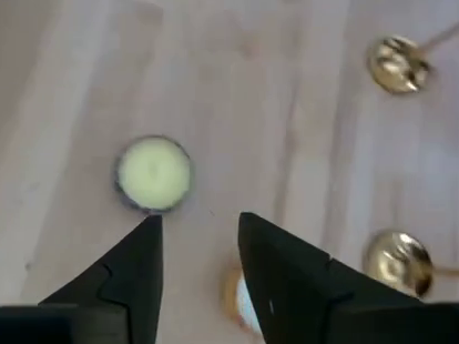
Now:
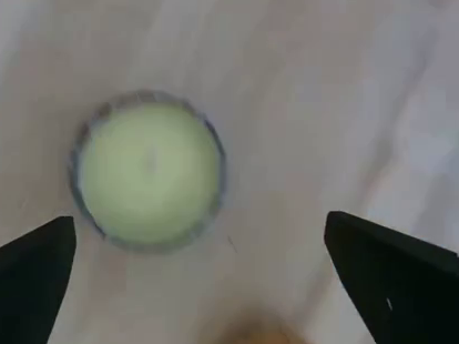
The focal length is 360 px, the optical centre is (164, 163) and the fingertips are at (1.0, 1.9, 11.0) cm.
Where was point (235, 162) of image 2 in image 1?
[199, 162]
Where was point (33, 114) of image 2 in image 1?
[90, 159]
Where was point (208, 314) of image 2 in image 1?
[208, 252]
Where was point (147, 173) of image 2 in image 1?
[154, 173]
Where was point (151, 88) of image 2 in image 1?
[146, 133]
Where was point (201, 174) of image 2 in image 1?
[179, 167]
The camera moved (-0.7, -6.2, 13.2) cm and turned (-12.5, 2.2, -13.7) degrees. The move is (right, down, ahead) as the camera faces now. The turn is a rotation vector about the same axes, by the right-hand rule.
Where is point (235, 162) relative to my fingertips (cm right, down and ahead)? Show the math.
Same point in image 1: (199, 162)
Lens distortion: small
Without the rotation = (199, 162) rotated by (12.5, -2.2, 13.7) degrees = (195, 90)
Shift in y = 90 - 162 = -72 px
Pixels from centre = 90 - 163 = -73 px
Depth = (focal length · move down - pixels from centre · move ahead) / shift = (360 · (-6.2) - (-73) · 13.2) / (-72) = (-2232 - (-963.6)) / (-72) = -1268.4 / (-72) = 17.6 cm
Right of the camera = (x - centre x) · depth / focal length = (235 - 164) · 17.6 / 360 = 3.5 cm
Down from the camera = (y - centre y) · depth / focal length = (162 - 163) · 17.6 / 360 = 0.0 cm
From the fingertips = (right, down, depth) - fingertips = (3.5, 0.0, 17.6) - (1.0, 1.9, 11.0) = (2.5, -1.9, 6.6) cm
Between the fingers? no
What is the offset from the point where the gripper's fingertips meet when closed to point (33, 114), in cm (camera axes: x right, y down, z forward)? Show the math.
Same point in image 1: (90, 159)
Lens distortion: small
Without the rotation = (90, 159) rotated by (12.5, -2.2, 13.7) degrees = (86, 59)
Shift in y = 59 - 114 = -55 px
Pixels from centre = 59 - 163 = -104 px
Depth = (focal length · move down - pixels from centre · move ahead) / shift = (360 · (-6.2) - (-104) · 13.2) / (-55) = (-2232 - (-1372.8)) / (-55) = -859.2 / (-55) = 15.6 cm
Right of the camera = (x - centre x) · depth / focal length = (33 - 164) · 15.6 / 360 = -5.7 cm
Down from the camera = (y - centre y) · depth / focal length = (114 - 163) · 15.6 / 360 = -2.1 cm
From the fingertips = (right, down, depth) - fingertips = (-5.7, -2.1, 15.6) - (1.0, 1.9, 11.0) = (-6.7, -4.0, 4.6) cm
Between the fingers? no
